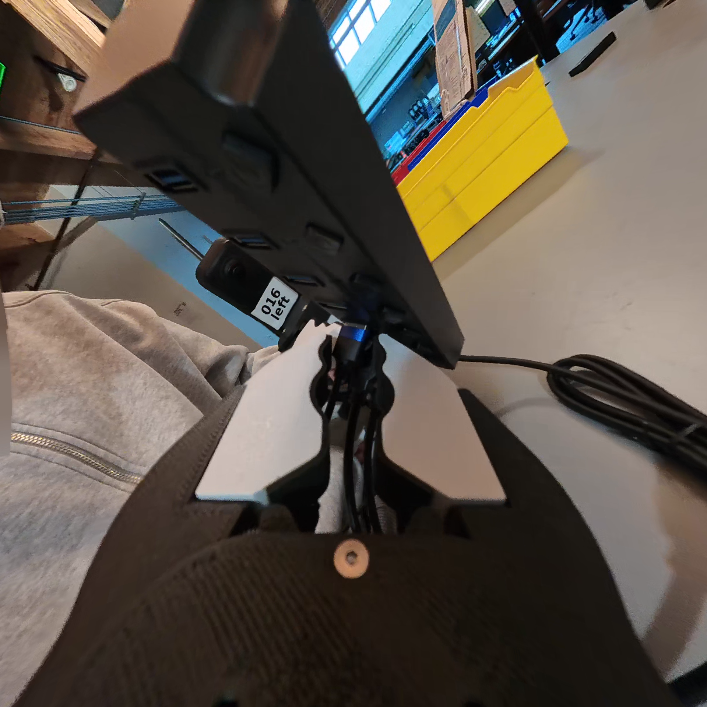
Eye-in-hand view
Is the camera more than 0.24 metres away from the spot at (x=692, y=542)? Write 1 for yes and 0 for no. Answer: 0
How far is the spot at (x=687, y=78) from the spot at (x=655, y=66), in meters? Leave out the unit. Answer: 0.100
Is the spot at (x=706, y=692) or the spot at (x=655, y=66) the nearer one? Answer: spot at (x=706, y=692)
